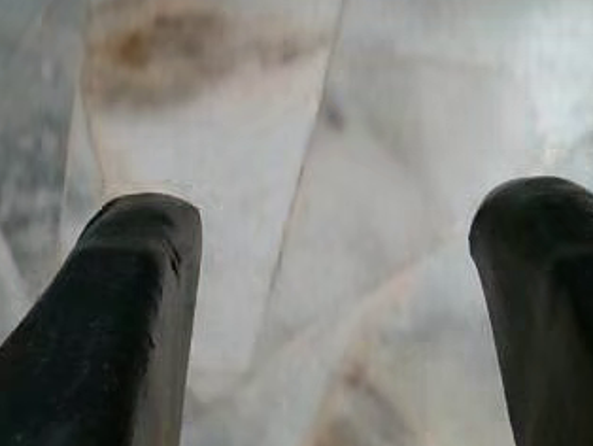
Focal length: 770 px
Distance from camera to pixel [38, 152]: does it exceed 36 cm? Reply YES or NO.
YES
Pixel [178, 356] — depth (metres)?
It's 0.090 m away.
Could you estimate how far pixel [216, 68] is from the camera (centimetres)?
About 68.7 cm.
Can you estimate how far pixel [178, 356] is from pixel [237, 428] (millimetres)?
Around 616 mm.
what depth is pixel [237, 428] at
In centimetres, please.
The camera is 68.2 cm from pixel [237, 428].
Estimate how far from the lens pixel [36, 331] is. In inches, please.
Around 2.6 in.
